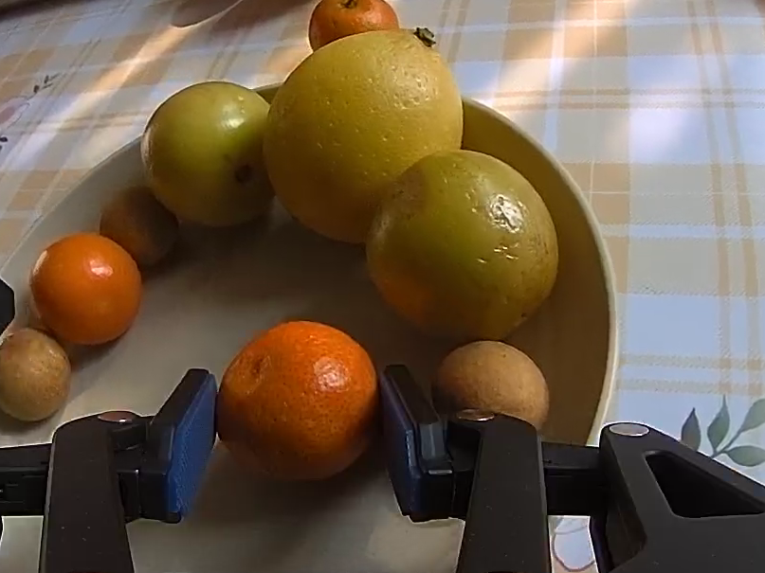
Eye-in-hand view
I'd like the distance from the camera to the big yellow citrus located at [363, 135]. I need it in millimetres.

182mm

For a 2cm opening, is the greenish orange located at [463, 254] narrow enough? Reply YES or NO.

NO

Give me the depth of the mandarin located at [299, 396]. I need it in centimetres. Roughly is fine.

13cm

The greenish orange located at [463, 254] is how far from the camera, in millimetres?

156mm

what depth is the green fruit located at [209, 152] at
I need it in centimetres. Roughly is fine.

21cm

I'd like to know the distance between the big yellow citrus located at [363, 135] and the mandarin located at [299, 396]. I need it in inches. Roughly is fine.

3in

